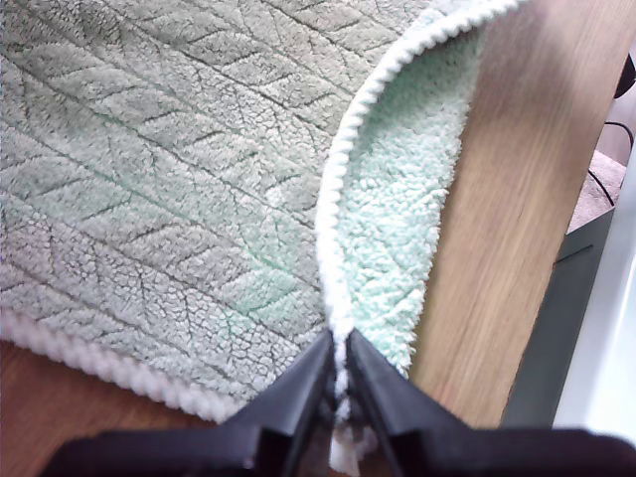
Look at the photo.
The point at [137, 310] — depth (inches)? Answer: 6.2
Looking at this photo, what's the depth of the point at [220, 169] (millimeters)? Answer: 176
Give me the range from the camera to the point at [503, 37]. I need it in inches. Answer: 8.8
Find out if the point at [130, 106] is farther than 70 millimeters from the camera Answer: yes
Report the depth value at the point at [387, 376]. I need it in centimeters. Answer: 9.9
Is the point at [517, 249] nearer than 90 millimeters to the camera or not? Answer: no
